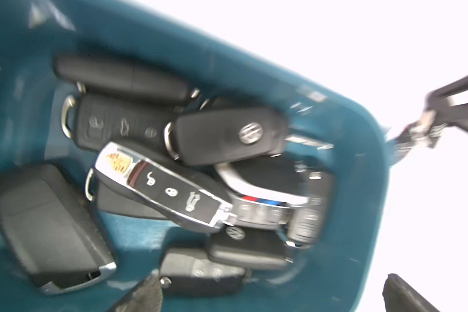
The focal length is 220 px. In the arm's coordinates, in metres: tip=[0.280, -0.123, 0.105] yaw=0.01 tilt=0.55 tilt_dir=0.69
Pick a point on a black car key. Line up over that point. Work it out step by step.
Black car key: at (192, 277)
Going straight down, the gripper lands at: (225, 220)
Gap right in the picture ≈ -0.024 m
Gap up in the picture ≈ -0.035 m
Picture right, in the arm's axes = (cos(yaw), sin(yaw)) = (cos(0.01), sin(0.01)) = (1.000, 0.010)
Picture up, in the arm's axes = (-sin(yaw), cos(yaw)) = (-0.010, 1.000)
Move = gap right × picture right + gap up × picture up = -0.024 × (1.000, 0.010) + (-0.035) × (-0.010, 1.000) = (-0.024, -0.035) m
Target = tip + move = (0.280, -0.123) + (-0.024, -0.035) = (0.256, -0.158) m
Distance to move = √((-0.024)² + (-0.035)²) = 0.042 m
Lined up already (within 0.02 m)? 0.042 ≥ 0.02, so no
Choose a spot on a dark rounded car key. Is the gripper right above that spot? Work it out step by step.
Dark rounded car key: at (211, 137)
Going straight down, the gripper lands at: (225, 220)
Gap right in the picture ≈ -0.009 m
Gap up in the picture ≈ 0.056 m
Picture right, in the arm's axes = (cos(yaw), sin(yaw)) = (cos(0.01), sin(0.01)) = (1.000, 0.010)
Picture up, in the arm's axes = (-sin(yaw), cos(yaw)) = (-0.010, 1.000)
Move = gap right × picture right + gap up × picture up = -0.009 × (1.000, 0.010) + 0.056 × (-0.010, 1.000) = (-0.010, 0.056) m
Target = tip + move = (0.280, -0.123) + (-0.010, 0.056) = (0.270, -0.067) m
Distance to move = √((-0.010)² + 0.056²) = 0.057 m
Lined up (within 0.02 m)? 0.057 ≥ 0.02, so no
